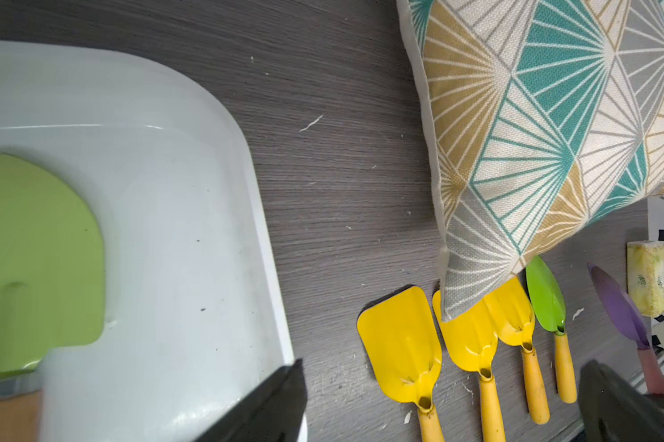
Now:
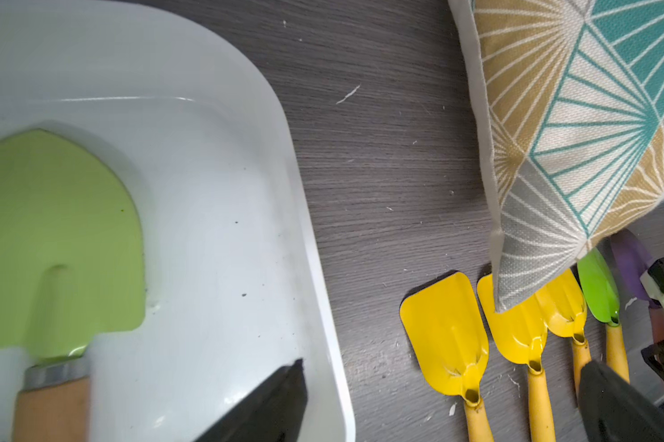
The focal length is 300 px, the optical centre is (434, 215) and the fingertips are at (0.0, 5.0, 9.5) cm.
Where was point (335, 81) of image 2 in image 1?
[299, 111]
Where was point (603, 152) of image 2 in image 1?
[529, 182]
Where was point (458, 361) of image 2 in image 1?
[411, 370]
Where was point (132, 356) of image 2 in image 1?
[85, 371]
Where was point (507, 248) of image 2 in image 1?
[451, 264]
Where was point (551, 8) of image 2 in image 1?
[484, 63]
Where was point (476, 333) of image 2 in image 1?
[429, 343]
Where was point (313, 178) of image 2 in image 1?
[275, 199]
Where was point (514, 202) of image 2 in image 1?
[457, 223]
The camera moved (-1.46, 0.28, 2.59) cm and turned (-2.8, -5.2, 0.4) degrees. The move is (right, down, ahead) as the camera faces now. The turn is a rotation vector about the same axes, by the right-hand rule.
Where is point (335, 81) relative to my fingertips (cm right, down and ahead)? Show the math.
Same point in image 1: (299, 111)
Lens distortion: small
With the camera's turn undone = (299, 111) rotated by (2.8, 5.2, -0.4) degrees = (328, 99)
Disparity in y = 99 - 81 = 18 px
Pixels from centre = 99 - 215 = -116 px
Depth = (focal length × move down - pixels from centre × move ahead) / disparity = (300 × 0.28 - (-116) × 2.59) / 18 = (84 - (-300.44)) / 18 = 384.44 / 18 = 21.4 cm
Right of the camera ≈ -7.1 cm
Down from the camera ≈ -8.9 cm
From the fingertips = (right, down, depth) - fingertips = (-7.1, -8.9, 21.4) - (0.0, 5.0, 9.5) = (-7.1, -13.9, 11.9) cm
Between the fingers? no
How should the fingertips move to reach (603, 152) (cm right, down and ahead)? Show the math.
Same point in image 1: (529, 182)
Lens distortion: small
With the camera's turn undone = (529, 182) rotated by (2.8, 5.2, -0.4) degrees = (560, 165)
Disparity in x = 560 - 603 = -43 px
Pixels from centre = 560 - 434 = 126 px
Depth = (focal length × move right - pixels from centre × move ahead) / disparity = (300 × (-1.46) - 126 × 2.59) / (-43) = (-438 - 326.34) / (-43) = -764.34 / (-43) = 17.8 cm
Right of the camera ≈ 10.0 cm
Down from the camera ≈ -3.5 cm
From the fingertips = (right, down, depth) - fingertips = (10.0, -3.5, 17.8) - (0.0, 5.0, 9.5) = (10.0, -8.5, 8.3) cm
Between the fingers? no
